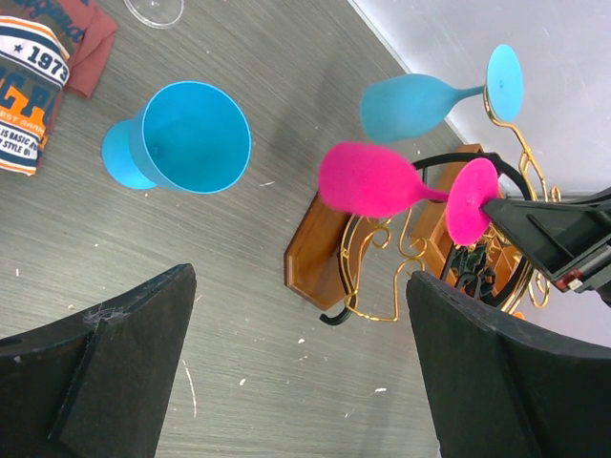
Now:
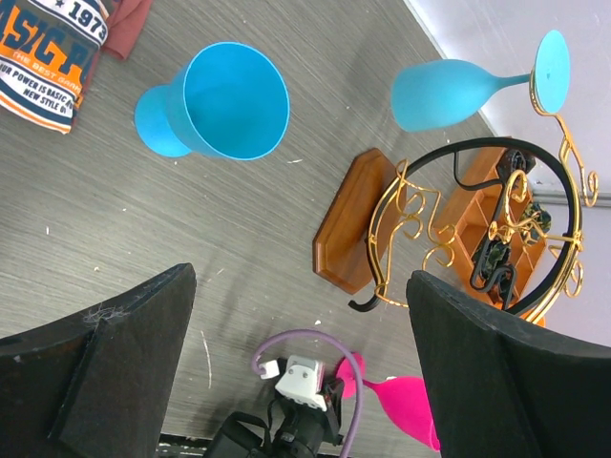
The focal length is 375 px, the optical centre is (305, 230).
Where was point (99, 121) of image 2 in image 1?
[66, 160]
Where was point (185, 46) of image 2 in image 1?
[149, 80]
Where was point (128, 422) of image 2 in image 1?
on the gripper
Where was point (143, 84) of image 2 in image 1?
[109, 120]
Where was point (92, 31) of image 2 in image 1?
[52, 74]
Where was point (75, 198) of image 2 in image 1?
[45, 238]
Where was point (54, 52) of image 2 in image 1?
[15, 95]
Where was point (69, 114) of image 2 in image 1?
[33, 156]
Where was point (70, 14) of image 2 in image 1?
[29, 59]
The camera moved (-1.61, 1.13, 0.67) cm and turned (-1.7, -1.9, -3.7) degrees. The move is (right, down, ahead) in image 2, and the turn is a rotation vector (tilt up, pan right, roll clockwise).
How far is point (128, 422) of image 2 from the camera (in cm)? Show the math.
In image 1: it moves with the camera, so can't triangulate
Estimated depth ≈ 9.5 cm
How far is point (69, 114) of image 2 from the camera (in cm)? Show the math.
In image 1: (33, 156)
Lens distortion: small
Corrected for the turn = (33, 156) rotated by (1.7, 1.9, 3.7) degrees = (55, 129)
Shift in y = 129 − 114 = 15 px
Pixels from centre = 129 − 230 = -101 px
Depth = (focal length × move down − pixels from centre × move ahead) ÷ shift = (375 × 1.13 − (-101) × 0.67) ÷ 15 = (423.75 − (-67.67)) ÷ 15 = 491.42 ÷ 15 = 32.8 cm
